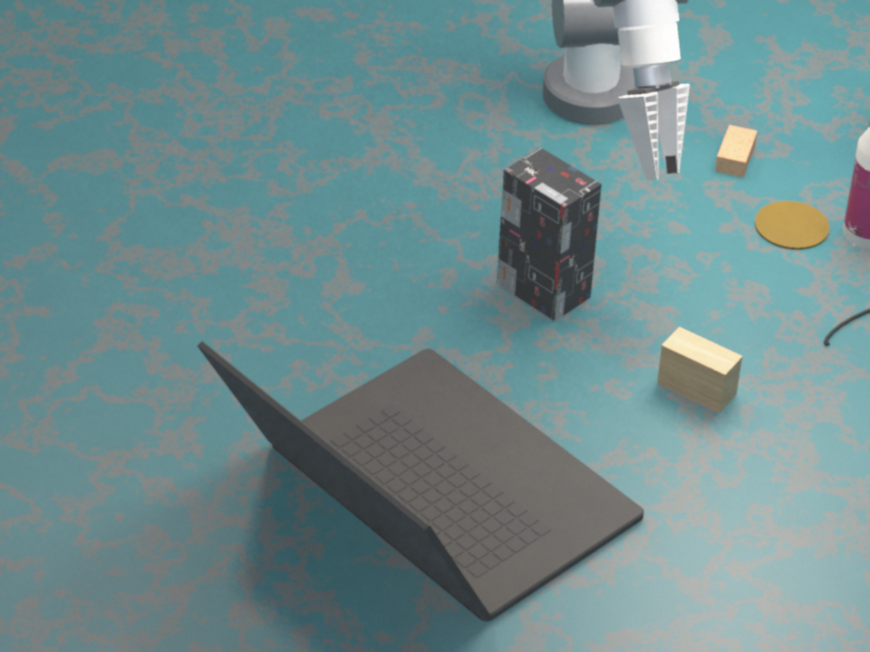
**Identify whichever of the spot at pixel 823,631 and the coaster at 792,225 lies farther from the camera. Tell me briefly.**
The coaster at 792,225 lies farther out.

**Camera distance of the block at 699,369 (feet)? A rough figure will do. Tell me briefly.**
Maybe 10 ft.

**How far is the spot at pixel 513,291 located from the block at 699,369 (feet)? A rough figure will do. Tell me briefly.**
My estimate is 1 ft.

**What is the distance between the spot at pixel 406,440 and the box at 547,233, measured point to point (feet)? A rough figure will do. Tell me briefly.**
roughly 1 ft

**Find the distance between the box at 547,233 and the camera. I need it in feet. A rough figure will do. Tell me briefly.**
It's about 10 ft away.

**From the camera, how far is the spot at pixel 664,294 (feet)? A rough figure will do. Tell me briefly.**
Estimated at 10 ft.

**distance camera the spot at pixel 350,135
I need it in feet. A rough figure will do. Tell me briefly.**
Maybe 11 ft.

